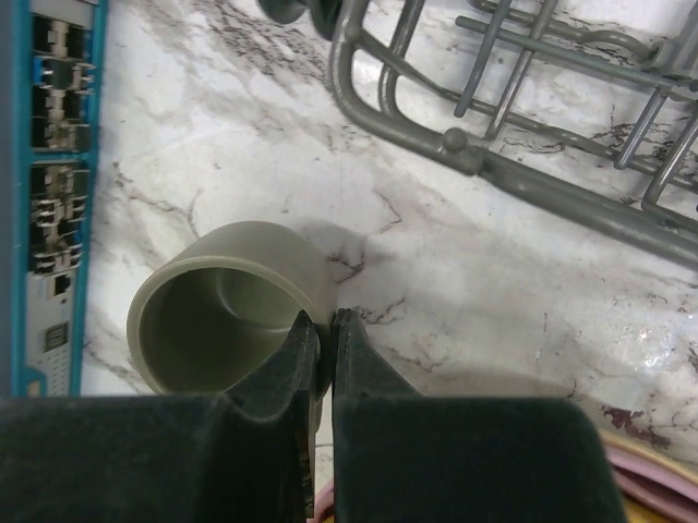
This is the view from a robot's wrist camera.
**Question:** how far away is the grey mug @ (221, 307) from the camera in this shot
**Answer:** Approximately 0.168 meters.

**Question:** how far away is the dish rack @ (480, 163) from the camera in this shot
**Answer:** Approximately 0.079 meters.

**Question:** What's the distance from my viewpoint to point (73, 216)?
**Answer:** Approximately 0.228 meters.

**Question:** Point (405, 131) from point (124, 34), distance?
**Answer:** Approximately 0.195 meters.

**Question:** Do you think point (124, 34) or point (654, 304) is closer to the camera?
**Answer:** Point (654, 304).

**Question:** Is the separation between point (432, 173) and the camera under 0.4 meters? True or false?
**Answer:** True.

